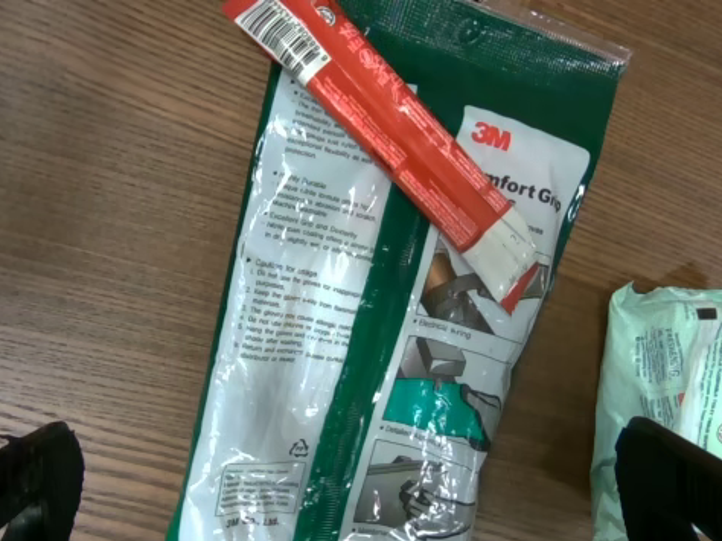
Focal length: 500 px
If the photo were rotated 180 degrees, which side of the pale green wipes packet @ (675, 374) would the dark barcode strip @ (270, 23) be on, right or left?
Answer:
right
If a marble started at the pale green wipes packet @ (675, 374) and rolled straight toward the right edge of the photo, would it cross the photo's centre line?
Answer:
no
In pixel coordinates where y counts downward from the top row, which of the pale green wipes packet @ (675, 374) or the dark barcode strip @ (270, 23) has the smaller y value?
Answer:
the dark barcode strip
